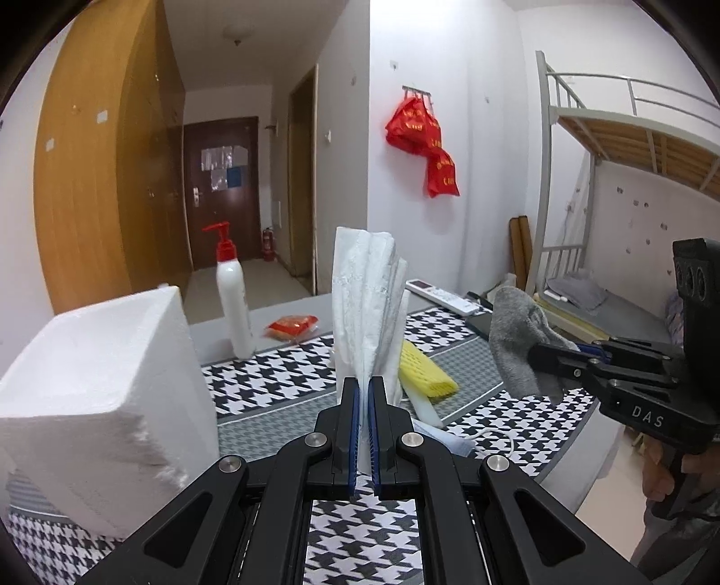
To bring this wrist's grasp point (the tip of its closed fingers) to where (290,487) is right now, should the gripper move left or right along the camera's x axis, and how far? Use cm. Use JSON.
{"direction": "left", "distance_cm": 1.8}

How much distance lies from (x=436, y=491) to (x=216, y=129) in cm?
407.7

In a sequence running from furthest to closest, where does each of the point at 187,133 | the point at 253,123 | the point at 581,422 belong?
the point at 253,123 → the point at 187,133 → the point at 581,422

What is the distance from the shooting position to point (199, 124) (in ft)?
8.280

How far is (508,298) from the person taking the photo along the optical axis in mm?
164

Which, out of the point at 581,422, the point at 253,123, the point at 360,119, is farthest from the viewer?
the point at 253,123

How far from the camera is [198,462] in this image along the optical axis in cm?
16.3

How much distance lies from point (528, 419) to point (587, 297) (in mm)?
1470

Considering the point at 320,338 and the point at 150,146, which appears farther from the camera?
the point at 150,146

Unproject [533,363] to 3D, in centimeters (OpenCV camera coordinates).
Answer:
(11.5, 3.4, 15.9)

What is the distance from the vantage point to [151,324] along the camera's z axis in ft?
0.503

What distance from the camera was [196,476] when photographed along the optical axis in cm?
14.6

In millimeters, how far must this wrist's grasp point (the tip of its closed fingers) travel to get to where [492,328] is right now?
97

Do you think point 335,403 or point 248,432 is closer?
point 248,432

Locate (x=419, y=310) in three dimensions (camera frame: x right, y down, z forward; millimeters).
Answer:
(113, -4, 544)

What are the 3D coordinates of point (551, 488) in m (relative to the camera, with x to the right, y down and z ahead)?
(0.189, 0.176, 0.185)

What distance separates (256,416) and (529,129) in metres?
2.761

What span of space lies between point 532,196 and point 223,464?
2666 millimetres

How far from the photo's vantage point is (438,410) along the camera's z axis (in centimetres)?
30.6

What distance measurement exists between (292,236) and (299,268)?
0.355 metres

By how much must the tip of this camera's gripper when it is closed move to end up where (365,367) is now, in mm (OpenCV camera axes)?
(2, -11, -12)

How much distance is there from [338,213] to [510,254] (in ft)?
5.021

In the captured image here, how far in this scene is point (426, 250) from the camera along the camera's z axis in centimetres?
167.7

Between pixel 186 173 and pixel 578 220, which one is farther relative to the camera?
pixel 186 173

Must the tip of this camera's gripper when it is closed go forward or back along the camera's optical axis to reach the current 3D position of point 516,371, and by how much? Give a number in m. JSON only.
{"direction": "forward", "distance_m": 0.026}

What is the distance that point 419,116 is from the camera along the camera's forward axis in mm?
1165

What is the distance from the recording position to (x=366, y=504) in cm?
20.0
